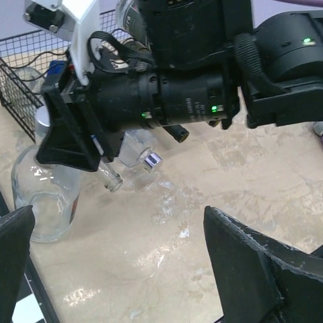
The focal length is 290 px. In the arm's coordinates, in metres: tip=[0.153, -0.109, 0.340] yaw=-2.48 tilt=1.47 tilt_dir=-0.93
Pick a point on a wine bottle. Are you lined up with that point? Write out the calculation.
Wine bottle: pixel (47, 198)
Where the gripper would land if it went straight down: (87, 315)
Error right in the image ≈ -0.066 m
Error up in the image ≈ 0.112 m
Image right, in the arm's axes = (cos(yaw), sin(yaw)) = (cos(-2.48), sin(-2.48)) = (-0.789, -0.614)
Image up, in the arm's axes = (-sin(yaw), cos(yaw)) = (0.614, -0.789)
Move = error right · image right + error up · image up = -0.066 · (-0.789, -0.614) + 0.112 · (0.614, -0.789) = (0.121, -0.048) m
Goal = tip + move = (0.153, -0.109) + (0.121, -0.048) = (0.274, -0.157) m
Length of the move = √(0.121² + (-0.048)²) = 0.130 m
Lined up (within 0.02 m)? 0.130 ≥ 0.02, so no
